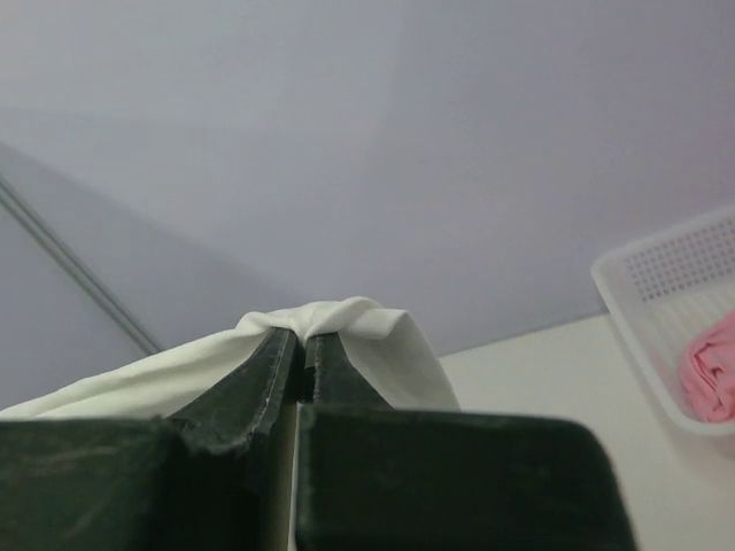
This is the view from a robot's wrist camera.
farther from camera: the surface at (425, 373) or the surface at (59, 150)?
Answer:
the surface at (59, 150)
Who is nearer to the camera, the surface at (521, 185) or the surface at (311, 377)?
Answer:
the surface at (311, 377)
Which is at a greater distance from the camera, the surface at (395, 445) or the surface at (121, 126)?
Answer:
the surface at (121, 126)
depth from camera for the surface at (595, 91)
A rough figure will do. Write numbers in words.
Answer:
six hundred eighty-four millimetres
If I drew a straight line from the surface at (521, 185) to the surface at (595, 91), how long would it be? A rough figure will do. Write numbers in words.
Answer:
one hundred fifty-seven millimetres
